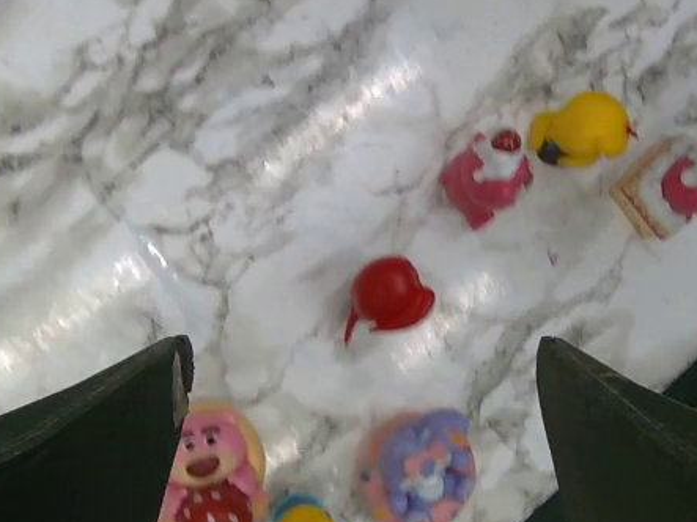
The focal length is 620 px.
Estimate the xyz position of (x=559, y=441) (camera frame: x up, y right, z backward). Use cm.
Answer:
(-3.8, 4.5, -12.8)

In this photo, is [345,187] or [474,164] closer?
[474,164]

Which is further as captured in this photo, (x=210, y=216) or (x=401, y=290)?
(x=210, y=216)

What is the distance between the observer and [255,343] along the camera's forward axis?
0.31 meters

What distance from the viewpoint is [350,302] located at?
32.2cm

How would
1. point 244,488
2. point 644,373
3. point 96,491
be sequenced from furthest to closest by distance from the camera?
1. point 644,373
2. point 244,488
3. point 96,491

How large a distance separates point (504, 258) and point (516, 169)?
0.07m

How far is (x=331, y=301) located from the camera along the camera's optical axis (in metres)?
0.32

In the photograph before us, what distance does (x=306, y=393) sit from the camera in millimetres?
316

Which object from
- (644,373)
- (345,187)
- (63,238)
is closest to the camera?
(63,238)

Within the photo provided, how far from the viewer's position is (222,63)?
1.030 feet

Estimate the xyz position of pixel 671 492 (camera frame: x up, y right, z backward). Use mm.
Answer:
(-30, 42, -76)

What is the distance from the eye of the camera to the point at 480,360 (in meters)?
0.34

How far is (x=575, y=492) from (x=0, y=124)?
290 mm

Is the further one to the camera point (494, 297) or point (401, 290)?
point (494, 297)

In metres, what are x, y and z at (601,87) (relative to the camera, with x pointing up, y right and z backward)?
(0.103, 0.151, -0.358)

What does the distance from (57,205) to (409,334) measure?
18.4 cm

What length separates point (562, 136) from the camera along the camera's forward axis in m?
0.31

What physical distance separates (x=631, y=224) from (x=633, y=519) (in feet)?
1.00

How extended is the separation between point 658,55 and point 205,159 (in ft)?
0.91

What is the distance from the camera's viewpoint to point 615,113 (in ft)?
0.98

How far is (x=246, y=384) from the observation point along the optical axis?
310mm

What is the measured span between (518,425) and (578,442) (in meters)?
0.24
